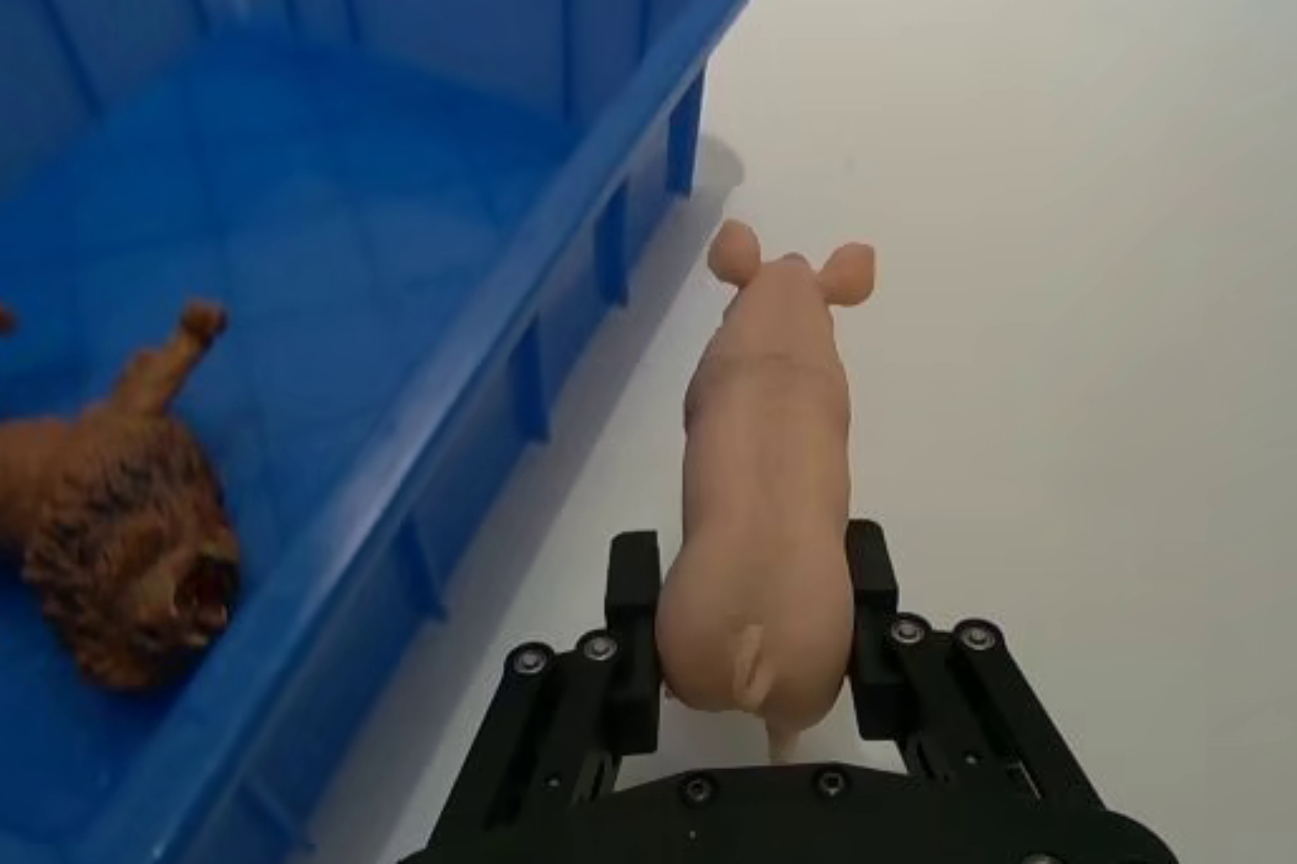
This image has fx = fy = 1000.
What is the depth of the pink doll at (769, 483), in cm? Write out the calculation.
Physical size ≈ 2.8 cm
Endpoints: (682, 473), (850, 494)
Size in pixels = √((850 − 682)² + (494 − 473)²) = 169 px
Depth = focal length × physical size / size in pixels = 1000 × 2.8 / 169 = 16.6 cm
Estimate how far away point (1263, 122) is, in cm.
36.2
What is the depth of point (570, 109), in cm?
31.0
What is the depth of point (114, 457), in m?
0.19
